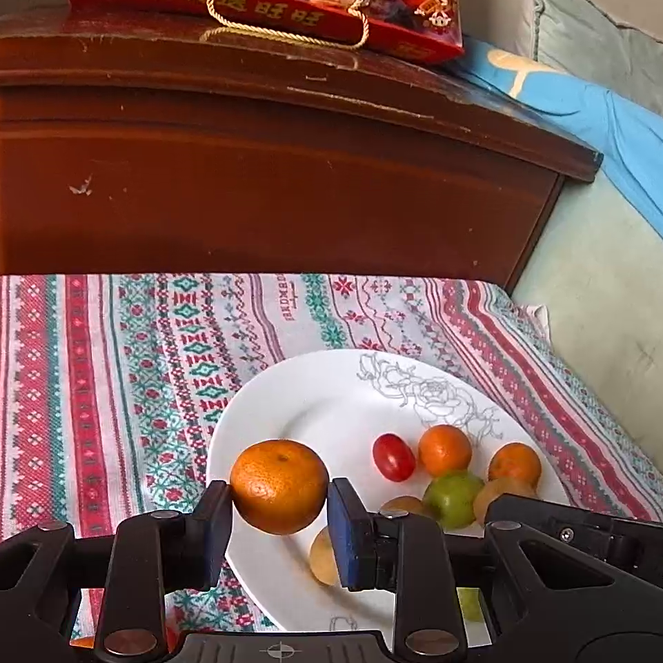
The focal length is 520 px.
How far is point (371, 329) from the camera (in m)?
0.359
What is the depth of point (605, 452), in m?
0.313
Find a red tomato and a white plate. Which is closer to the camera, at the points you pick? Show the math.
Red tomato: at (394, 459), depth ≈ 25.7 cm
White plate: at (333, 401), depth ≈ 29.3 cm
Comparison: 25.7 < 29.3
Closer: red tomato
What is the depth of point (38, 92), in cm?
23.9
